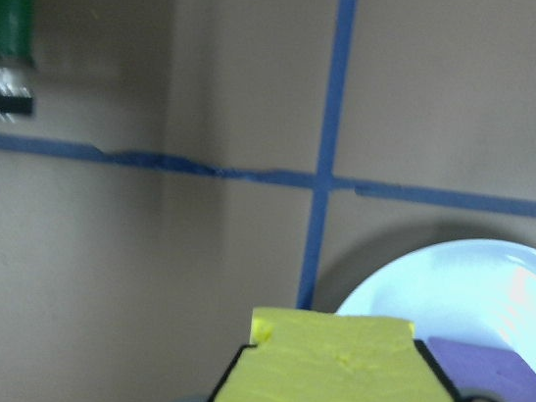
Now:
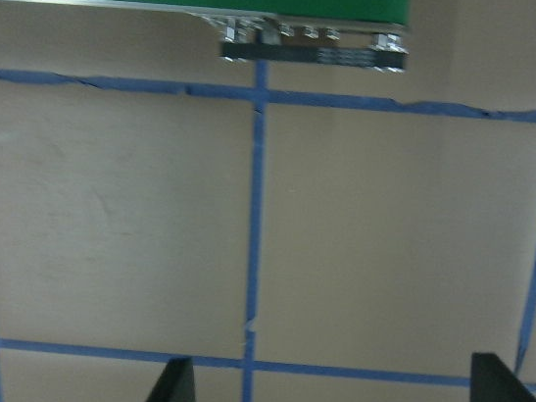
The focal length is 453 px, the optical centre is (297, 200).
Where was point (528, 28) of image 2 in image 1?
[262, 63]
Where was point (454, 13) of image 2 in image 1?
[163, 38]
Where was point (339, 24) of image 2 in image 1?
out of view
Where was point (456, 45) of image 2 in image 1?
[169, 80]
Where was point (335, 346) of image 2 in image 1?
out of view
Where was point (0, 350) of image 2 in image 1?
out of view
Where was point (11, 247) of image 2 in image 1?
out of view
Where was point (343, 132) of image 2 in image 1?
[32, 187]
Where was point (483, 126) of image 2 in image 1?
[214, 187]
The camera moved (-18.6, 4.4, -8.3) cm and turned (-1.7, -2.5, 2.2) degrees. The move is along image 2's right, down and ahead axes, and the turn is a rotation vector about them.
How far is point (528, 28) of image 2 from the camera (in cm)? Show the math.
In image 1: (262, 63)
Lens distortion: small
With the camera's turn undone = (262, 63) rotated by (1.7, 2.5, -2.2) degrees = (276, 50)
Parallax in x = 276 − 528 = -252 px
Pixels from centre = 276 − 297 = -21 px
Depth = (focal length × move right − pixels from centre × move ahead) ÷ parallax = (453 × (-18.6) − (-21) × (-8.3)) ÷ (-252) = (-8425.8 − 174.3) ÷ (-252) = -8600.1 ÷ (-252) = 34.1 cm
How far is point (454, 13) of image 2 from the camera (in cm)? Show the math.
In image 1: (163, 38)
Lens distortion: small
With the camera's turn undone = (163, 38) rotated by (1.7, 2.5, -2.2) degrees = (177, 30)
Parallax in x = 177 − 454 = -277 px
Pixels from centre = 177 − 297 = -120 px
Depth = (focal length × move right − pixels from centre × move ahead) ÷ parallax = (453 × (-18.6) − (-120) × (-8.3)) ÷ (-277) = (-8425.8 − 996) ÷ (-277) = -9421.8 ÷ (-277) = 34.0 cm
